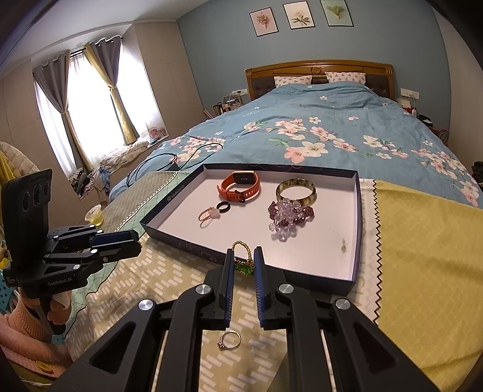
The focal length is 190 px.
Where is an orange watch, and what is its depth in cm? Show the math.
Location: (244, 177)
Endpoints: (222, 197), (256, 174)
Size in pixels = √((256 - 222)² + (197 - 174)²) = 41 px
Actual size ≈ 7.1 cm
Distance from the camera = focal length · actual size / size in pixels = 190 · 7.1 / 41 = 32.9 cm
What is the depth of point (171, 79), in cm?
203.8
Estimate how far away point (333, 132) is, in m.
0.683
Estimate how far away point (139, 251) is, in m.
0.166
